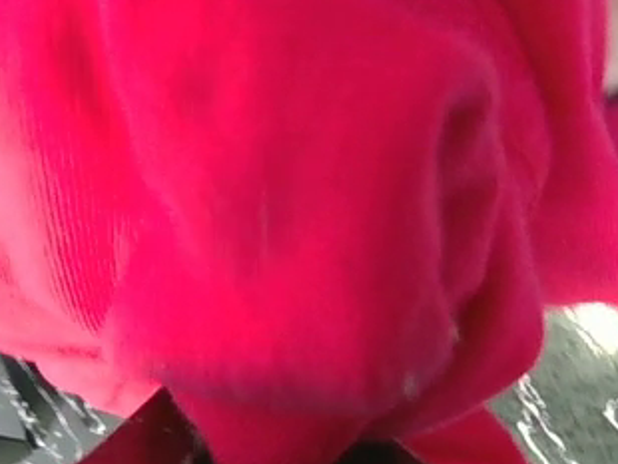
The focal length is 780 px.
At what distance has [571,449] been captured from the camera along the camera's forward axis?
27.2 centimetres

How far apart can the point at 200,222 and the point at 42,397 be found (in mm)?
465

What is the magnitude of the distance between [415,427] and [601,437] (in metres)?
0.192

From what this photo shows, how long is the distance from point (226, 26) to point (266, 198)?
21 millimetres

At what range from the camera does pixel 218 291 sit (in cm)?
8.2

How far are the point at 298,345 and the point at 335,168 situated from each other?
19 mm

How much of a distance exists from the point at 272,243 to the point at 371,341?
0.047ft

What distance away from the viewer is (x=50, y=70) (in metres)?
0.094

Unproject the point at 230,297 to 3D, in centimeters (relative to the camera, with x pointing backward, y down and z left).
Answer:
(-8.1, 0.7, 0.8)

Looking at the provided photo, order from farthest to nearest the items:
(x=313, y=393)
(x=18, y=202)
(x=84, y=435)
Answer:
1. (x=84, y=435)
2. (x=18, y=202)
3. (x=313, y=393)

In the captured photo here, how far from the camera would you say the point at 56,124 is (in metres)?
0.095

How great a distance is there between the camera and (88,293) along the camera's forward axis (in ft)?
0.325

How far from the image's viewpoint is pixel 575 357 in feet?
0.821

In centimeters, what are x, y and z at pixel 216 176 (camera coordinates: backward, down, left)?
(-8.4, -0.6, 1.0)

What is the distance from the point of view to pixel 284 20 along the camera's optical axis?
0.290 ft

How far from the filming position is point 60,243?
99 mm

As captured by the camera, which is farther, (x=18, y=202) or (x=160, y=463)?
(x=18, y=202)

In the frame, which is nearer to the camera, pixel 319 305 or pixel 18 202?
pixel 319 305

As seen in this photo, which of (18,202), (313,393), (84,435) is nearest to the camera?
(313,393)

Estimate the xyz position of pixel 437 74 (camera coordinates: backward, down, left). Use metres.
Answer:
(-0.088, -0.018, -0.014)

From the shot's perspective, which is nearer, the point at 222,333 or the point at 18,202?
the point at 222,333

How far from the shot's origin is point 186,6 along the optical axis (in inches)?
3.52

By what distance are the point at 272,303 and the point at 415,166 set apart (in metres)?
0.022
